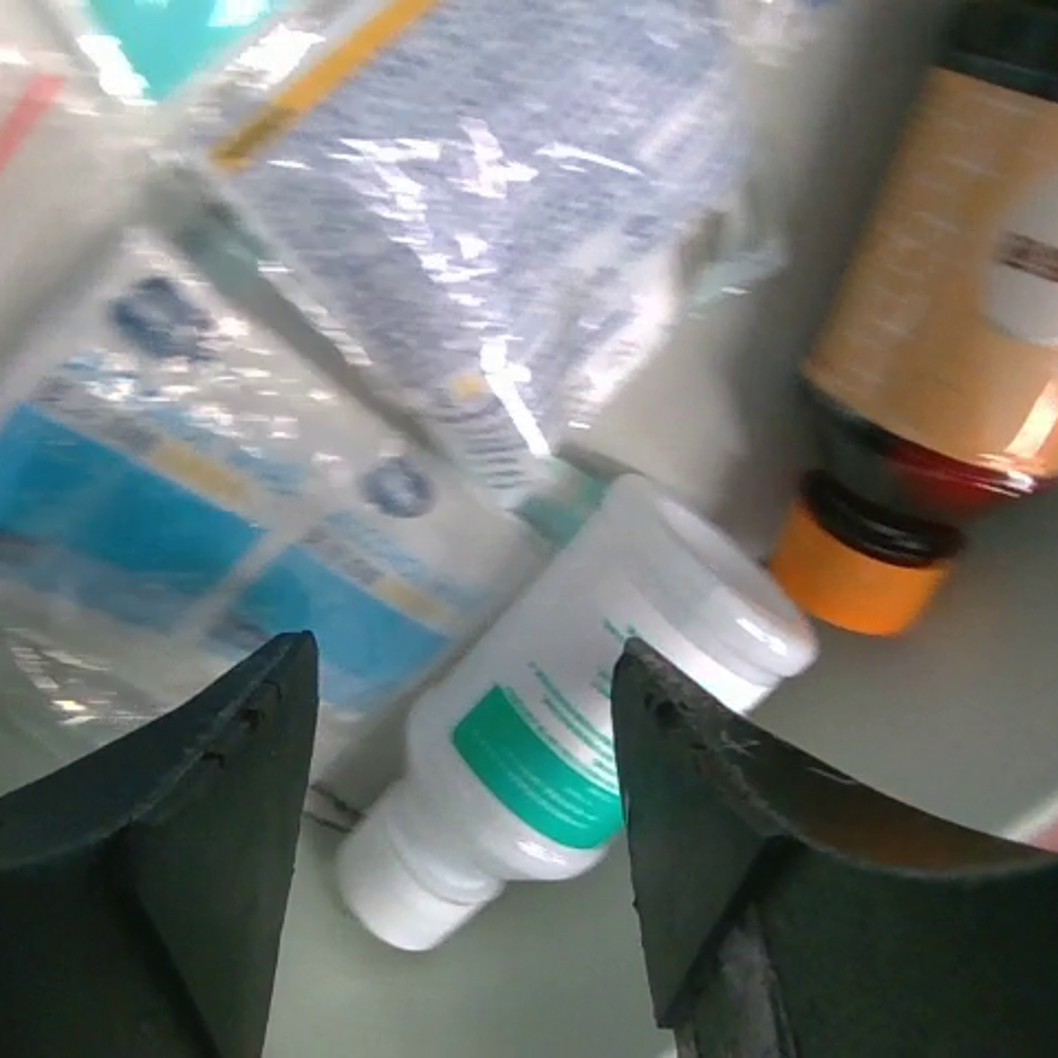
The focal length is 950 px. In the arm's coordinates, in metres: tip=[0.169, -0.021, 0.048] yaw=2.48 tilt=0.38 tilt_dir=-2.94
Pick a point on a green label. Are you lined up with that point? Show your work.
Green label: at (556, 792)
Going straight down, the gripper lands at: (434, 590)
Offset right in the image: about 0.015 m
Offset up in the image: about -0.025 m
Image right, in the arm's axes = (cos(yaw), sin(yaw)) = (cos(2.48), sin(2.48)) = (-0.789, 0.614)
Image up, in the arm's axes = (-sin(yaw), cos(yaw)) = (-0.614, -0.789)
Move = offset right * image right + offset up * image up = 0.015 * (-0.789, 0.614) + (-0.025) * (-0.614, -0.789) = (0.004, 0.029) m
New position = tip + move = (0.169, -0.021) + (0.004, 0.029) = (0.173, 0.008) m
Length of the move = sqrt(0.004^2 + 0.029^2) = 0.029 m
Lined up (within 0.02 m)? 0.029 >= 0.02, so no
